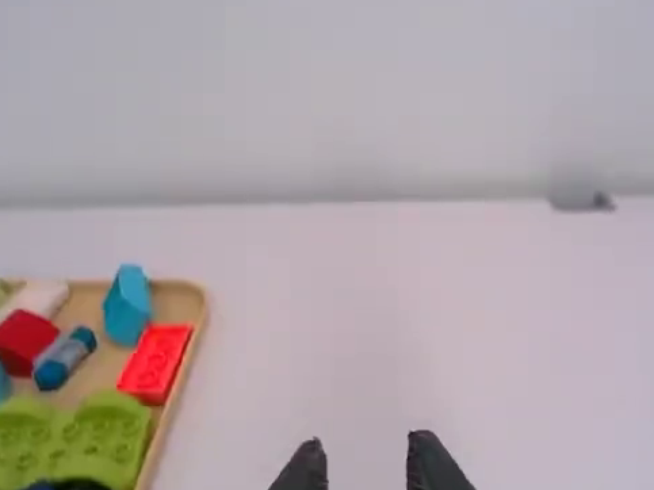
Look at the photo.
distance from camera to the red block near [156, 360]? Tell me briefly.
It's 35.1 centimetres away.
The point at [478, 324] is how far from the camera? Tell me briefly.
Looks like 38.9 centimetres.
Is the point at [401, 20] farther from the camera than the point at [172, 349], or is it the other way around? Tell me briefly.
It would be the point at [401, 20].
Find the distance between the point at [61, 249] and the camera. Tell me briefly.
It's roughly 50.2 centimetres from the lens.
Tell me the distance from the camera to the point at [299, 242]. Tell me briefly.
It's roughly 49.7 centimetres from the lens.
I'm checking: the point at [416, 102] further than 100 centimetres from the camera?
No
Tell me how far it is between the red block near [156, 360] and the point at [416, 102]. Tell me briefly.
35.4 centimetres
